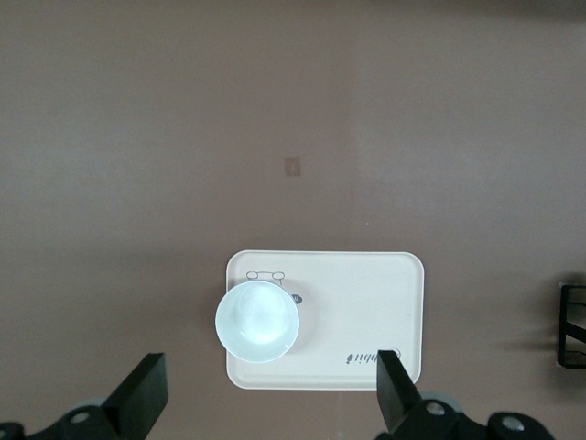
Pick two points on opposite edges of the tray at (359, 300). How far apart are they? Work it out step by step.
Actual span ≈ 21.8 cm
Edge pixels: (324, 388), (325, 252)
Apparent span = sqrt((325 - 324)^2 + (388 - 252)^2) = 136 px
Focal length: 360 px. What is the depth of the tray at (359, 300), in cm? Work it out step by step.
Distance from the camera = focal length * actual span / apparent span = 360 * 21.8 / 136 = 57.7 cm
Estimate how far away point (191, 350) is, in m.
0.561
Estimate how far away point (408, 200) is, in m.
0.550
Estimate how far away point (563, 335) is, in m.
0.556
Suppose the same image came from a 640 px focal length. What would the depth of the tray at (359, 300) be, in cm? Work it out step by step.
Distance from the camera = focal length * actual span / apparent span = 640 * 21.8 / 136 = 102.6 cm
